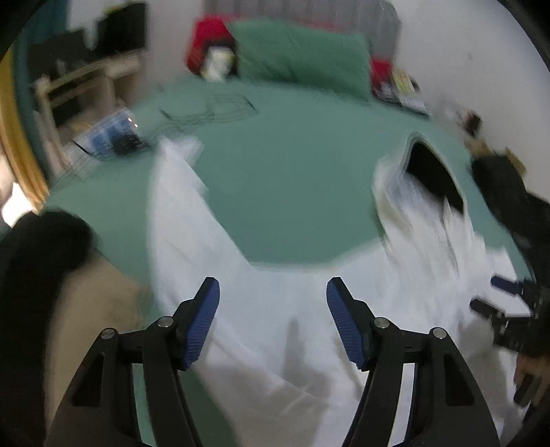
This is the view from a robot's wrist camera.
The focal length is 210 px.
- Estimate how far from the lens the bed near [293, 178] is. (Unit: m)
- Approximately 0.318 meters.
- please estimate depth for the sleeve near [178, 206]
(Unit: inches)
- Approximately 9.1 inches.
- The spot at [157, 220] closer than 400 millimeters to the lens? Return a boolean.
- True
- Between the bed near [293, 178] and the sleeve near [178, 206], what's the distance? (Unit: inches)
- Approximately 6.8 inches.
